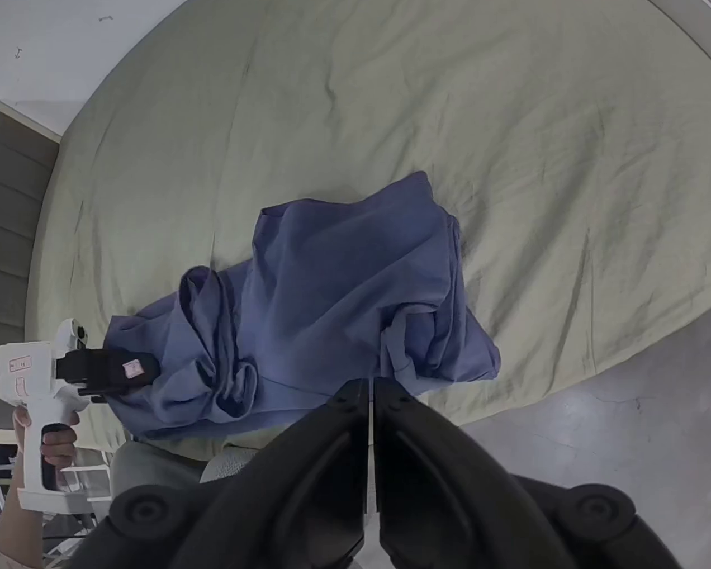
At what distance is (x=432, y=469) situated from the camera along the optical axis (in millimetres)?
66

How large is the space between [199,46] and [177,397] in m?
0.625

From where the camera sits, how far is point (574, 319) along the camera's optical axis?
0.193 m

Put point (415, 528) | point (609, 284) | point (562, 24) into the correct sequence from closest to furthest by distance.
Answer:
1. point (415, 528)
2. point (609, 284)
3. point (562, 24)

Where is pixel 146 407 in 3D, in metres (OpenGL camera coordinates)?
(-0.222, -0.136, -0.279)

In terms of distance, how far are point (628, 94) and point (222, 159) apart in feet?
1.494

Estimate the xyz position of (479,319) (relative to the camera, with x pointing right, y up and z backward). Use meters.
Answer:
(0.089, -0.027, -0.218)

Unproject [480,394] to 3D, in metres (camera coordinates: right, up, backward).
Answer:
(0.089, -0.081, -0.211)

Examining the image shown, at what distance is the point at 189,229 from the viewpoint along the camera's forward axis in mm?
343

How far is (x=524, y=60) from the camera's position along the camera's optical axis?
23.1 cm

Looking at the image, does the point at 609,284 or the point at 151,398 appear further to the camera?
the point at 151,398

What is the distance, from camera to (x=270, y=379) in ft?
0.757

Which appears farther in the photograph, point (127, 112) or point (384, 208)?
point (127, 112)

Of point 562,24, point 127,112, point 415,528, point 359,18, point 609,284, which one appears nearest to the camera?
point 415,528

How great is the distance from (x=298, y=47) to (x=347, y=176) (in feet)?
0.787

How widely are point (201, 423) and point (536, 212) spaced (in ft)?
1.168

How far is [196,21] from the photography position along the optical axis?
0.517m

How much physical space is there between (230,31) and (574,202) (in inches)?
24.10

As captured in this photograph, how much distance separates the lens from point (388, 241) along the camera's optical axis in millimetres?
217

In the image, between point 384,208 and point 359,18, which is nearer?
point 384,208

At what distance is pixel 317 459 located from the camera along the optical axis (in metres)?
0.071

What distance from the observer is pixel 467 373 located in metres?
0.192

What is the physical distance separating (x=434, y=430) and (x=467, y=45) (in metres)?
0.352
